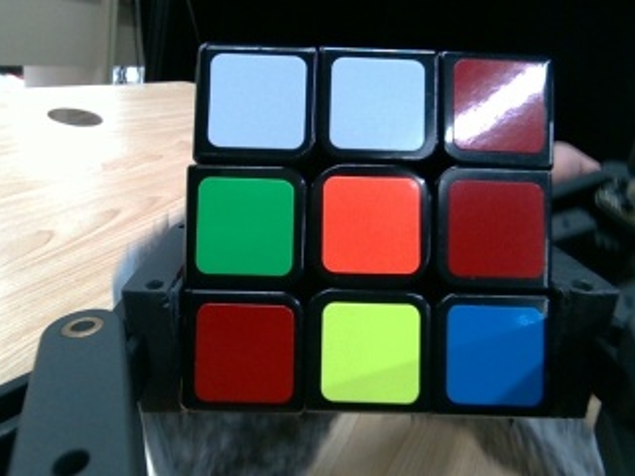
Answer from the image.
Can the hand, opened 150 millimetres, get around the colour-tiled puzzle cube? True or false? true
